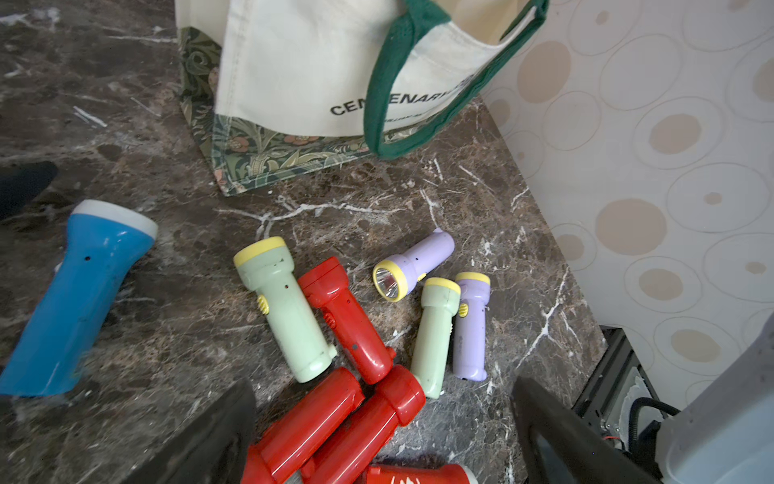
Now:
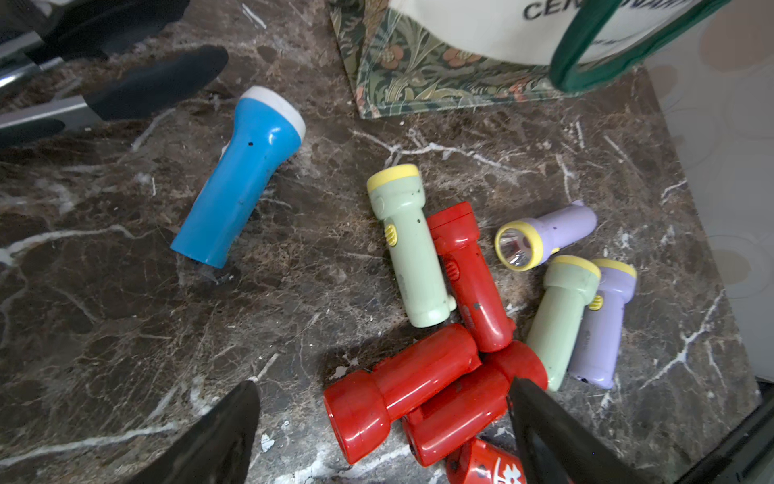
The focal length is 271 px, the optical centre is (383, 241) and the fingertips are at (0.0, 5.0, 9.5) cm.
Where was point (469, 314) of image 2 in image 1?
[350, 355]
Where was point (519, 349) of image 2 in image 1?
[398, 373]
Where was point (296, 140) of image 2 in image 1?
[146, 240]
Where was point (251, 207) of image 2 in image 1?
[101, 317]
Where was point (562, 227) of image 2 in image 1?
[423, 256]
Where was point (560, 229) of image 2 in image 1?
[422, 258]
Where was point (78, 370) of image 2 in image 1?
out of view
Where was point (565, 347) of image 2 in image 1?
[439, 358]
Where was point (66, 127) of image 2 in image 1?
out of view
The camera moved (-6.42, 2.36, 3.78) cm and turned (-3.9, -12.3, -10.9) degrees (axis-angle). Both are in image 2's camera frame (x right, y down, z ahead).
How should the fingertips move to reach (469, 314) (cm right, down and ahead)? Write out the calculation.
In image 1: (350, 355)
Lens distortion: small
Corrected for the turn = (350, 355) rotated by (3.9, 12.3, 10.9) degrees = (390, 330)
Shift in x = 390 - 469 = -79 px
Pixels from centre = 390 - 383 = 7 px
Depth = (focal length * move right - pixels from centre * move ahead) / shift = (271 * (-6.42) - 7 * 3.78) / (-79) = (-1739.82 - 26.46) / (-79) = -1766.28 / (-79) = 22.4 cm
Right of the camera ≈ 7.1 cm
Down from the camera ≈ 5.6 cm
From the fingertips = (right, down, depth) - fingertips = (7.1, 5.6, 22.4) - (0.0, 5.0, 9.5) = (7.1, 0.6, 12.9) cm
Between the fingers? no
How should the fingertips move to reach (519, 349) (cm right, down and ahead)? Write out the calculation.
In image 1: (398, 373)
Lens distortion: small
Corrected for the turn = (398, 373) rotated by (3.9, 12.3, 10.9) degrees = (432, 360)
Shift in x = 432 - 519 = -87 px
Pixels from centre = 432 - 383 = 49 px
Depth = (focal length * move right - pixels from centre * move ahead) / shift = (271 * (-6.42) - 49 * 3.78) / (-87) = (-1739.82 - 185.22) / (-87) = -1925.04 / (-87) = 22.1 cm
Right of the camera ≈ 11.1 cm
Down from the camera ≈ 8.2 cm
From the fingertips = (right, down, depth) - fingertips = (11.1, 8.2, 22.1) - (0.0, 5.0, 9.5) = (11.1, 3.2, 12.6) cm
Between the fingers? no
